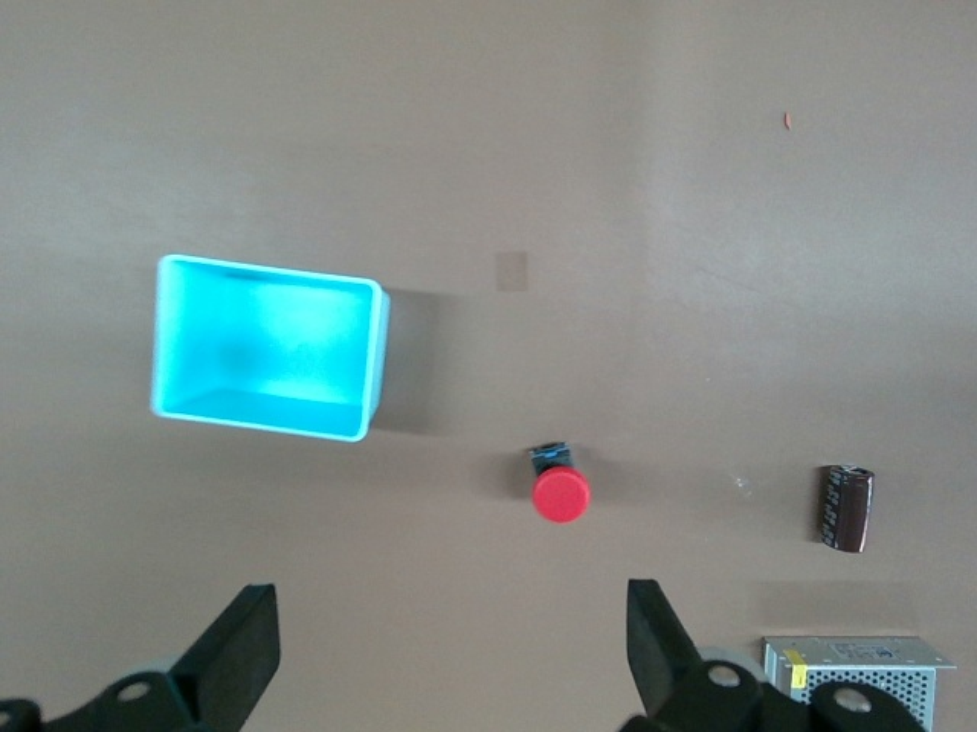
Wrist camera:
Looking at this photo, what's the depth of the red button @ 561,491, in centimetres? 39.9 cm
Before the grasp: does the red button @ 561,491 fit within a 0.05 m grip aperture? yes
